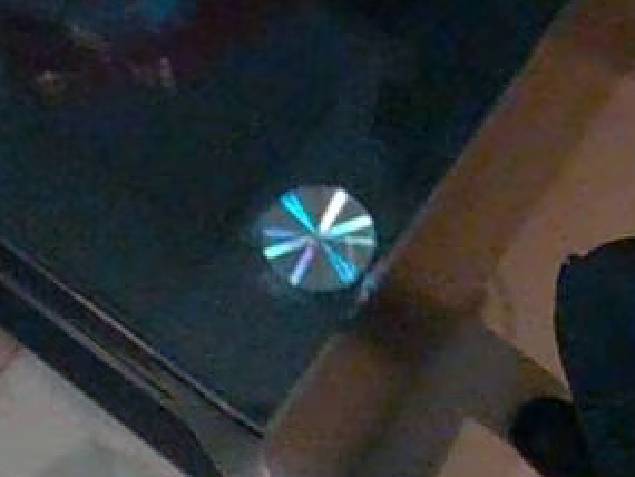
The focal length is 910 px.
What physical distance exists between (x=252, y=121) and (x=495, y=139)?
73 millimetres

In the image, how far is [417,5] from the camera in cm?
25.5

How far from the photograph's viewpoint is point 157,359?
0.220 m

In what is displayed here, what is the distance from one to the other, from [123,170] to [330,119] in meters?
0.057

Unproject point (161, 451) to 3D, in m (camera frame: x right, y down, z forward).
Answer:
(-0.136, 0.185, 0.767)

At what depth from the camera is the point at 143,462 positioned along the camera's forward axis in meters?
0.778

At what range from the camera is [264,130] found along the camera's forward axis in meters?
0.243

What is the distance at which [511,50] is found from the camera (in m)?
0.250

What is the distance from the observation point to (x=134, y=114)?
245 millimetres

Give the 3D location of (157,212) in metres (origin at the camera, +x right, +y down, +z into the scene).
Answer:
(-0.043, -0.006, 0.234)

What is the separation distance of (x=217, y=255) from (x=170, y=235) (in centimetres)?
1.4

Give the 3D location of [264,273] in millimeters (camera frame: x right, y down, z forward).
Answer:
(-14, 9, 227)

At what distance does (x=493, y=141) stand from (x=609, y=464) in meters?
0.182

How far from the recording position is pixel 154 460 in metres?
0.779

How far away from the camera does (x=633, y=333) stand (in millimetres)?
89

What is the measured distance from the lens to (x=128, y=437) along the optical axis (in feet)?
2.574
